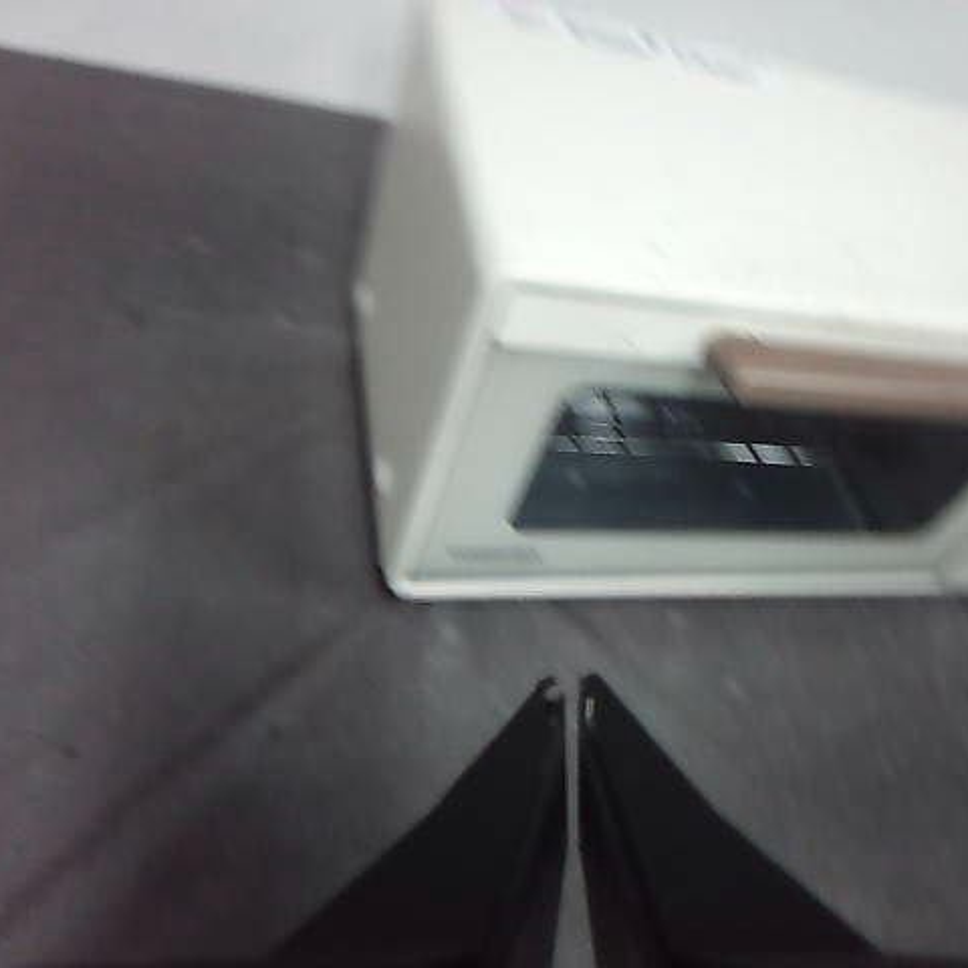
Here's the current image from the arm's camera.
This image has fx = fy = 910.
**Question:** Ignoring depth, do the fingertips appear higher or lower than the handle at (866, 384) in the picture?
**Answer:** In the picture, the fingertips appear lower than the handle at (866, 384).

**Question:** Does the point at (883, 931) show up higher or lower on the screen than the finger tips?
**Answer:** In the photo, the point at (883, 931) appears lower than the finger tips.

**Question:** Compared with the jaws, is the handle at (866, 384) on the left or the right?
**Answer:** My answer: right.

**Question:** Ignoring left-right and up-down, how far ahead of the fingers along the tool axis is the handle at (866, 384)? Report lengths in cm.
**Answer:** 19.1 cm forward.

